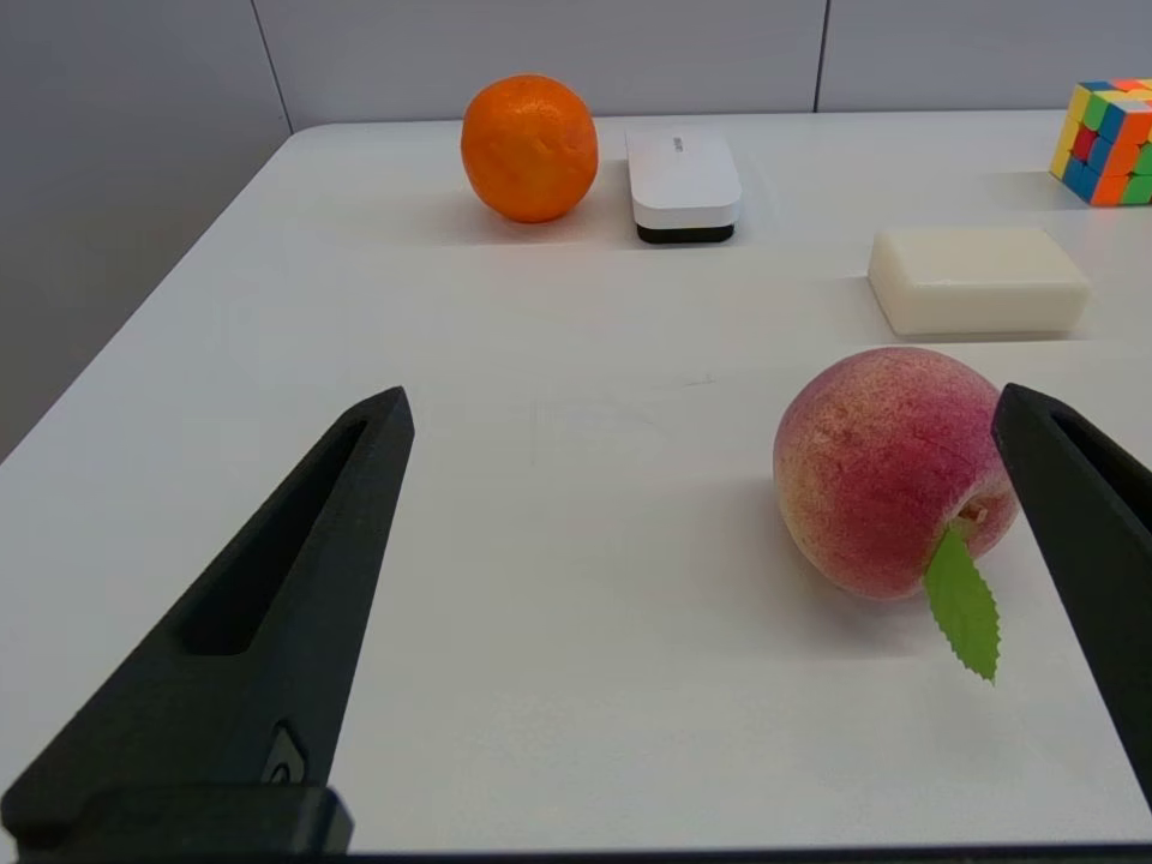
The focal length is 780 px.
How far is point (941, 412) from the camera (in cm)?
20.9
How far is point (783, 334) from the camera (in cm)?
36.1
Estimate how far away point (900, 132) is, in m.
0.560
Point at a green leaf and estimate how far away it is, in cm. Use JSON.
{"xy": [964, 604], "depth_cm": 19.6}
